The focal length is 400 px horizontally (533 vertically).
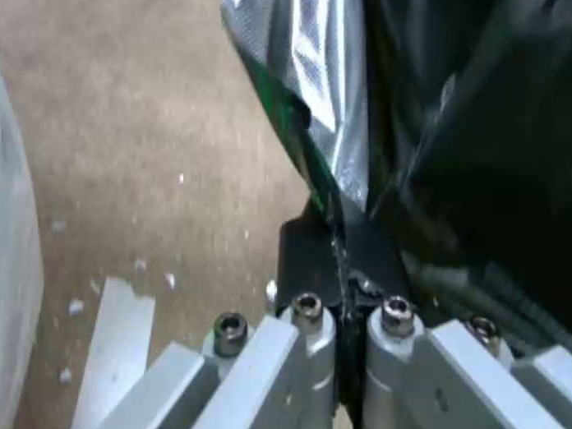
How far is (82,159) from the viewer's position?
0.51 metres

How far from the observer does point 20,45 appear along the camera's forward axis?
1.846 ft

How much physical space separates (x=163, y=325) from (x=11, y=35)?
402mm

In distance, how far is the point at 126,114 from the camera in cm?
56.4

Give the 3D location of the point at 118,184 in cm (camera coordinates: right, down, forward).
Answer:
(-20.8, -2.8, 50.4)

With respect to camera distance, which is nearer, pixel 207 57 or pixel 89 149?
pixel 89 149

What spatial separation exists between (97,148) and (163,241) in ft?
0.44

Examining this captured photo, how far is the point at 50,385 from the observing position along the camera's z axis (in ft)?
1.24

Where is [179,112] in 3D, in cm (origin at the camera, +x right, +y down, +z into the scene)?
(-15.8, -11.5, 59.8)

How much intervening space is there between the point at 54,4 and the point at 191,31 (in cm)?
21.0

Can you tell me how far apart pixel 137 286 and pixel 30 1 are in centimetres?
41.6

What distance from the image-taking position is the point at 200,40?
0.69 metres

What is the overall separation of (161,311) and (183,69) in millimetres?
329

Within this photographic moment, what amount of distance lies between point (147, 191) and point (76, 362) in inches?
7.01

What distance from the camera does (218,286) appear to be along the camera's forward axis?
48.0 cm

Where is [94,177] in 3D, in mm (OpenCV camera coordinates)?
(-235, -34, 498)

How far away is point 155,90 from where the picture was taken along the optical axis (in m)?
0.60

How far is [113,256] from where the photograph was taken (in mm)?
457

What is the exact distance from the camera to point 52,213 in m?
0.46
